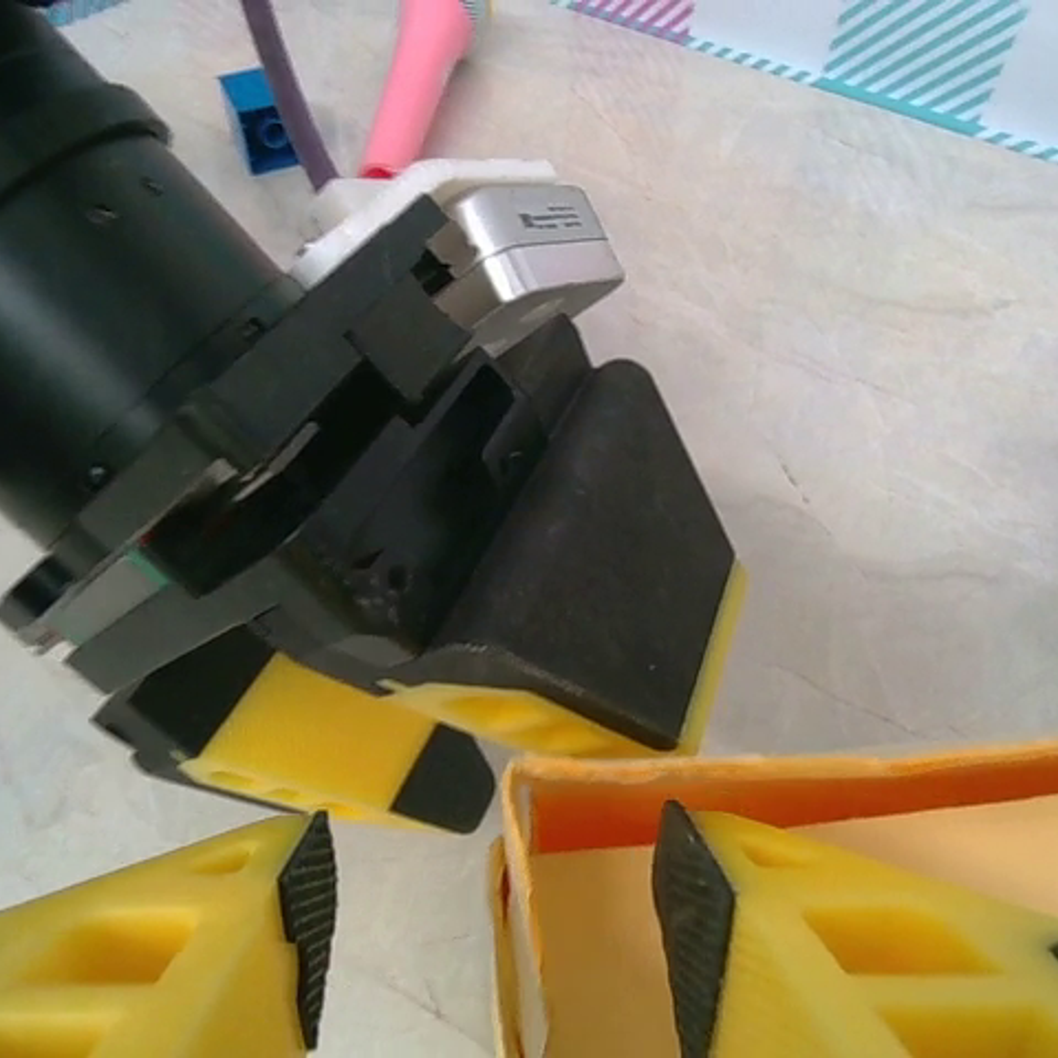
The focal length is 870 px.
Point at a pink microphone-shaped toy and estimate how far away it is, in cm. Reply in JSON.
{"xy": [413, 115], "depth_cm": 39.7}
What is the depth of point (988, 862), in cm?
11.1
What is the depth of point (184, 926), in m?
0.068
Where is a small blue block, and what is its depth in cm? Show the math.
Position in the image: (265, 148)
Endpoints: (237, 73), (274, 169)
Span in the image = √((274 − 237)² + (169 − 73)²) = 103 px
Real span ≈ 4.6 cm
Depth = focal length × real span ÷ span in the image = 870 × 4.6 ÷ 103 = 38.9 cm
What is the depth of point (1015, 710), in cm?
23.4
